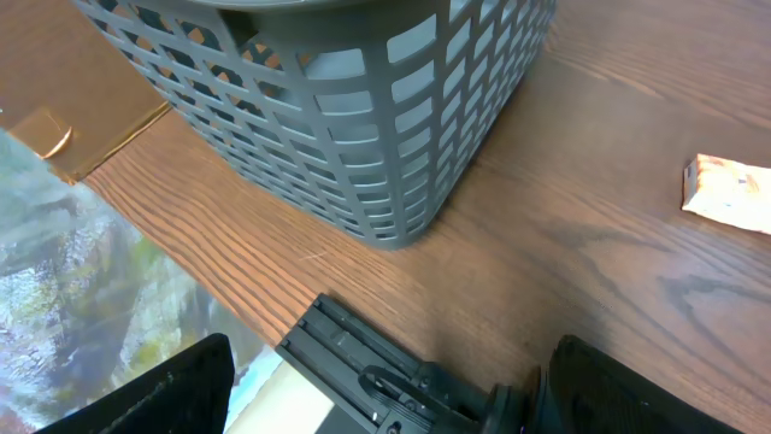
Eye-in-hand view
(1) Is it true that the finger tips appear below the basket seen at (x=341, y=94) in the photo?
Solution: Yes.
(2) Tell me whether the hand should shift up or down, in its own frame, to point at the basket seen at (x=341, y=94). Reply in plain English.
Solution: Move the gripper up.
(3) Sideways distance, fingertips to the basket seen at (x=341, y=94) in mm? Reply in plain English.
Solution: Just about 20 mm to the left.
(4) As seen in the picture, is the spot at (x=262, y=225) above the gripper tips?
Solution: Yes.
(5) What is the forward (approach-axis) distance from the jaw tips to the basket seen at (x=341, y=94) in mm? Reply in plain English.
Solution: 110 mm forward.
